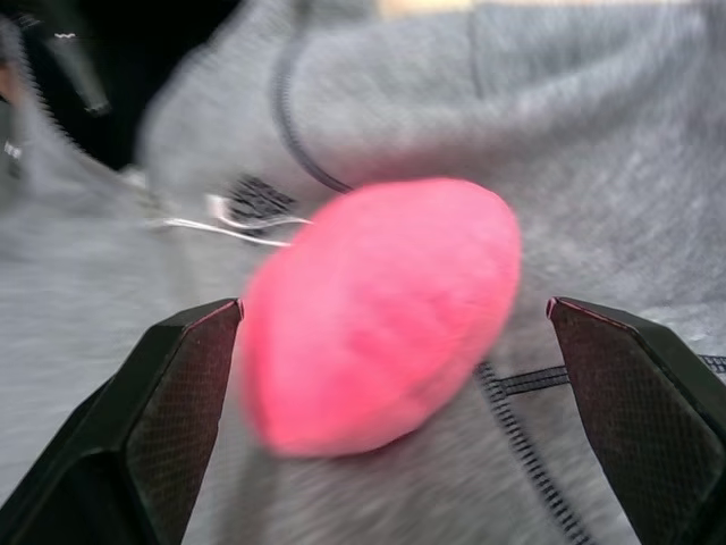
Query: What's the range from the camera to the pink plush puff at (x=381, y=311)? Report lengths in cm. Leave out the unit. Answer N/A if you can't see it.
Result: 9.8
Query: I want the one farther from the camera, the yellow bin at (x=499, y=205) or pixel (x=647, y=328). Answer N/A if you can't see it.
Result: N/A
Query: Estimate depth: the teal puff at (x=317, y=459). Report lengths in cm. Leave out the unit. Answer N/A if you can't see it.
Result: N/A
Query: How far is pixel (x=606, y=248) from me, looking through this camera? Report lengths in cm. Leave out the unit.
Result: 13.8
